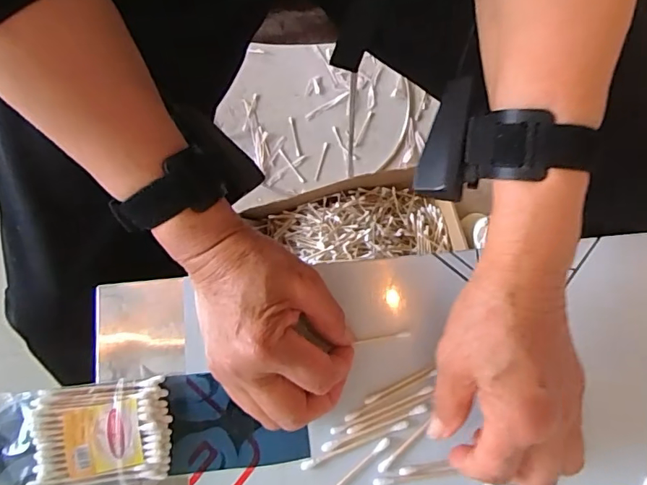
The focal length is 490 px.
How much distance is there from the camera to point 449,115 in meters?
0.278

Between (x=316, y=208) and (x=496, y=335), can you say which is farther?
(x=316, y=208)

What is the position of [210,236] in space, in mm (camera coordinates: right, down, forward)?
(-65, -4, 285)

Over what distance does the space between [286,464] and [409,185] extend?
567 mm

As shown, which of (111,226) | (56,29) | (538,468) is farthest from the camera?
(111,226)

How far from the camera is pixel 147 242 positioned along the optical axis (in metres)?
0.373

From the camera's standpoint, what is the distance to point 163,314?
0.334m

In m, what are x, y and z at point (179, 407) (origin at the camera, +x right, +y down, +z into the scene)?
(-0.092, 0.106, 0.322)

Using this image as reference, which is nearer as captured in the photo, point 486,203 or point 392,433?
point 392,433

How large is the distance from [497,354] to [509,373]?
10 millimetres

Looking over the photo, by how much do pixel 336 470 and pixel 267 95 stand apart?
2.143ft

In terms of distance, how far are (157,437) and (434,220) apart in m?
0.568

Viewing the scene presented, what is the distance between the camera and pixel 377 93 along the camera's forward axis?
83.4 cm

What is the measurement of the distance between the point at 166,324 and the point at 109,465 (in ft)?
0.290

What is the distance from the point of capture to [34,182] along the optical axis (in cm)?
33.7

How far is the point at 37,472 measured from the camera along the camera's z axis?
30.5cm

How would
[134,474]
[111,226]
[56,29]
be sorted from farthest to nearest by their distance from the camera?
[111,226]
[134,474]
[56,29]

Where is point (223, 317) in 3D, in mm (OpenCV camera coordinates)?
(-56, 42, 280)

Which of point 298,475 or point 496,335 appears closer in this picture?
point 496,335

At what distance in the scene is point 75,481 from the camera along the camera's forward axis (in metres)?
0.307

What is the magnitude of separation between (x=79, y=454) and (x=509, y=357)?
25.8 centimetres

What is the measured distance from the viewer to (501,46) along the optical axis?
24.4 cm

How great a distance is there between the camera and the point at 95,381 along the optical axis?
0.324 m
